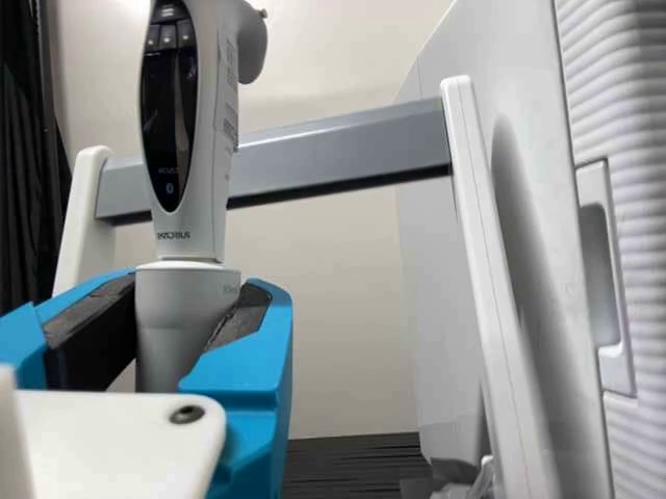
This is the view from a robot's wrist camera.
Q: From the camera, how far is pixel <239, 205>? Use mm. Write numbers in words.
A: three hundred eleven millimetres
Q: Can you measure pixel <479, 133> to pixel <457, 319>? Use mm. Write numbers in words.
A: one hundred eighty-nine millimetres
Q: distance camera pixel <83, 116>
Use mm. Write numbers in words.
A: one thousand one hundred twenty-two millimetres
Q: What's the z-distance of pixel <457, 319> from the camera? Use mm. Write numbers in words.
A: four hundred seven millimetres
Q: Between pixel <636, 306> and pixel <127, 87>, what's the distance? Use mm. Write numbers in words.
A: one thousand one hundred sixty-six millimetres
